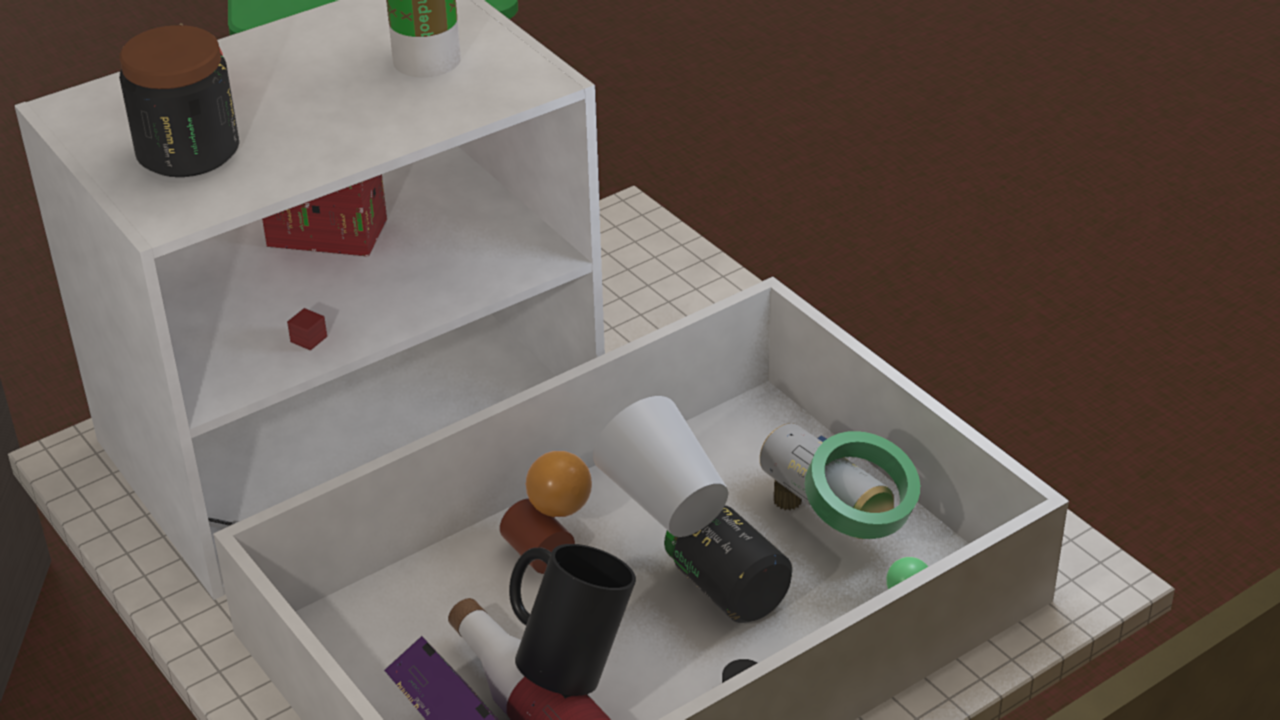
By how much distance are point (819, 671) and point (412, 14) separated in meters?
0.65

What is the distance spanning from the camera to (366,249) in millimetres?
1880

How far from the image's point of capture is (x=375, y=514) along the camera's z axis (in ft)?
5.90

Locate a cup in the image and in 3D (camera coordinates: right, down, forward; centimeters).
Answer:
(661, 465), at (1.8, 9.0, 173.7)

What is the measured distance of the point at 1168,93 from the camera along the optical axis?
3.73 meters

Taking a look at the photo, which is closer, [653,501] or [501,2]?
[653,501]

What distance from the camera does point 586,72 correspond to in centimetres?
382.7

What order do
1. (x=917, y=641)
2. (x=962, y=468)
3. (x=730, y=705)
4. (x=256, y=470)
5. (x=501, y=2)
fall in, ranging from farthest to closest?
(x=501, y=2) > (x=256, y=470) > (x=962, y=468) > (x=917, y=641) > (x=730, y=705)

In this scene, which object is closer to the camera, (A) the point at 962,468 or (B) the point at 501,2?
(A) the point at 962,468

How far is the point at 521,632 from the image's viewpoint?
5.822 ft

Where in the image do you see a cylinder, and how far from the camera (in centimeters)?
(532, 531), 181.1 centimeters

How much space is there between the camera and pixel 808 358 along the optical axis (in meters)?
1.96

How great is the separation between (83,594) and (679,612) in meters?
1.27

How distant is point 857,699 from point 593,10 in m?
2.54

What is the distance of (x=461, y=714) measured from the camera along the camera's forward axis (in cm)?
158.2

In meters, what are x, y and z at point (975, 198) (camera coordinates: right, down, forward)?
(0.573, -0.276, 3.477)

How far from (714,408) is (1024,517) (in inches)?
15.67

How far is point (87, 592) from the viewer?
278.0 centimetres

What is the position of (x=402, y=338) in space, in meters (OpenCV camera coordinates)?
(-0.209, -0.019, 1.790)
